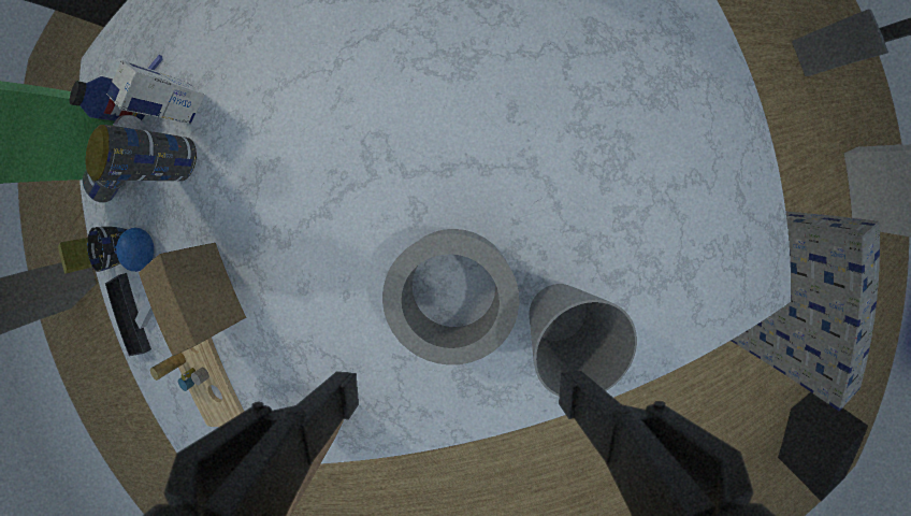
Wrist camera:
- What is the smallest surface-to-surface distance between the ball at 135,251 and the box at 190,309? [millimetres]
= 67
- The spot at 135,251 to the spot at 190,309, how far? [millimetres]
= 151
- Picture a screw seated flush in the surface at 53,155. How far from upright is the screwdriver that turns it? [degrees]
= 90
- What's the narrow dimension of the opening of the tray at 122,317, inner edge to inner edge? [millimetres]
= 56
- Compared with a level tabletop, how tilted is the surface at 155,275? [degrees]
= 0
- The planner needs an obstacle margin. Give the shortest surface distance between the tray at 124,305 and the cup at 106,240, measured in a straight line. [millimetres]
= 24
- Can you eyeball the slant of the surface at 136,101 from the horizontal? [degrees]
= 90
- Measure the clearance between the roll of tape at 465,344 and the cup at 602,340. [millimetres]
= 13
